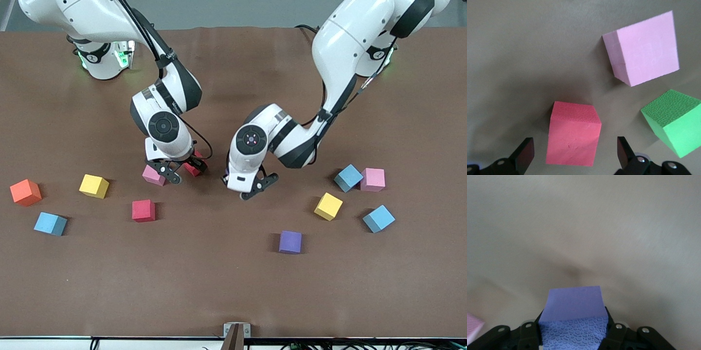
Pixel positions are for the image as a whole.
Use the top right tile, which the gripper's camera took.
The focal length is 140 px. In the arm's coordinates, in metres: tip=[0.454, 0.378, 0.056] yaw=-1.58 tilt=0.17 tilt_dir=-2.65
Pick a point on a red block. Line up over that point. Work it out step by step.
Red block: pixel (572, 133)
Where the gripper would land: (575, 139)
Offset right in the picture ≈ -0.003 m
Offset up in the picture ≈ 0.009 m
Picture right, in the arm's axes = (cos(yaw), sin(yaw)) = (cos(-1.58), sin(-1.58)) = (-0.009, -1.000)
Picture up, in the arm's axes = (-sin(yaw), cos(yaw)) = (1.000, -0.009)
Move = offset right × picture right + offset up × picture up = -0.003 × (-0.009, -1.000) + 0.009 × (1.000, -0.009) = (0.009, 0.003) m
Goal = tip + move = (0.454, 0.378) + (0.009, 0.003) = (0.463, 0.381) m
Length of the move = √(0.009² + 0.003²) = 0.009 m
Lined up to begin with (within 0.02 m)? 0.009 < 0.02, so yes
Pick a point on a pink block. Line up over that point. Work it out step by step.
Pink block: pixel (642, 47)
Where the gripper would land: (575, 139)
Offset right in the picture ≈ 0.072 m
Offset up in the picture ≈ 0.102 m
Picture right, in the arm's axes = (cos(yaw), sin(yaw)) = (cos(-1.58), sin(-1.58)) = (-0.009, -1.000)
Picture up, in the arm's axes = (-sin(yaw), cos(yaw)) = (1.000, -0.009)
Move = offset right × picture right + offset up × picture up = 0.072 × (-0.009, -1.000) + 0.102 × (1.000, -0.009) = (0.101, -0.073) m
Goal = tip + move = (0.454, 0.378) + (0.101, -0.073) = (0.555, 0.305) m
Length of the move = √(0.101² + (-0.073)²) = 0.125 m
Lined up to begin with (within 0.02 m)? 0.125 ≥ 0.02, so no
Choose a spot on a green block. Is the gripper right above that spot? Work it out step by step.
Green block: pixel (675, 122)
Where the gripper would land: (575, 139)
Offset right in the picture ≈ 0.126 m
Offset up in the picture ≈ 0.011 m
Picture right, in the arm's axes = (cos(yaw), sin(yaw)) = (cos(-1.58), sin(-1.58)) = (-0.009, -1.000)
Picture up, in the arm's axes = (-sin(yaw), cos(yaw)) = (1.000, -0.009)
Move = offset right × picture right + offset up × picture up = 0.126 × (-0.009, -1.000) + 0.011 × (1.000, -0.009) = (0.010, -0.126) m
Goal = tip + move = (0.454, 0.378) + (0.010, -0.126) = (0.464, 0.252) m
Length of the move = √(0.010² + (-0.126)²) = 0.126 m
Lined up (within 0.02 m)? 0.126 ≥ 0.02, so no
